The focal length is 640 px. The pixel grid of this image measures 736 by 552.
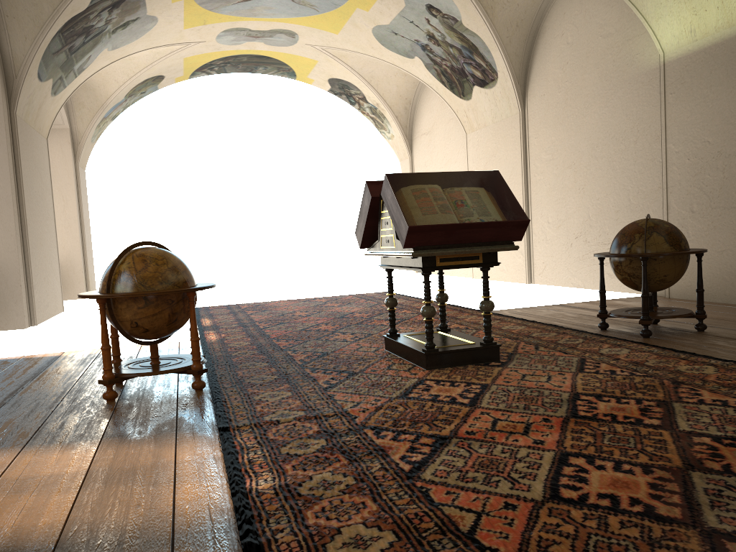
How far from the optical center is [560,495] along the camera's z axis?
313 centimetres

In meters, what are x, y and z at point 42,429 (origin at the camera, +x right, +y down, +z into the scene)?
(-2.56, 1.10, 5.00)

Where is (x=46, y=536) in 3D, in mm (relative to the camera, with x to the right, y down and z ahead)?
(-1552, 1195, 3074)

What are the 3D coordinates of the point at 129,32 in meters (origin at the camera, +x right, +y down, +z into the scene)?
(-5.77, -6.18, 15.39)

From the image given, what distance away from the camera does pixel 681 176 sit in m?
10.7

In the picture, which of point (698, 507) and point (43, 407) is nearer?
point (698, 507)

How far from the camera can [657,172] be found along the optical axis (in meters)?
11.4

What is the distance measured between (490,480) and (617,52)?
11095mm

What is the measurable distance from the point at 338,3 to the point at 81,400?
13237mm

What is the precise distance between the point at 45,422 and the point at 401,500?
343cm

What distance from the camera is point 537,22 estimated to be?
571 inches

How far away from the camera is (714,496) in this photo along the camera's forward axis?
3.01m

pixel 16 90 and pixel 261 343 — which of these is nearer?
pixel 261 343

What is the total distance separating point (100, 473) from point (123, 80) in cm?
1780

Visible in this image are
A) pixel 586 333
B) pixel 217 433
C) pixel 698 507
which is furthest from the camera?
pixel 586 333

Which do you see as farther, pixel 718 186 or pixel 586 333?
pixel 718 186

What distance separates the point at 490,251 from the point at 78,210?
56.6 ft

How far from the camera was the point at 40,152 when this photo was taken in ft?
47.6

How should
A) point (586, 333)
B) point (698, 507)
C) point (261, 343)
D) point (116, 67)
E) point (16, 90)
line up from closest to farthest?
point (698, 507), point (586, 333), point (261, 343), point (16, 90), point (116, 67)

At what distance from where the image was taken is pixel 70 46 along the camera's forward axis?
13.6 meters

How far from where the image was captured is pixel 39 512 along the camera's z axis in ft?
11.1

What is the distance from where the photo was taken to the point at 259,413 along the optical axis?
4.97m

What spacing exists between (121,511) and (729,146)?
992 centimetres
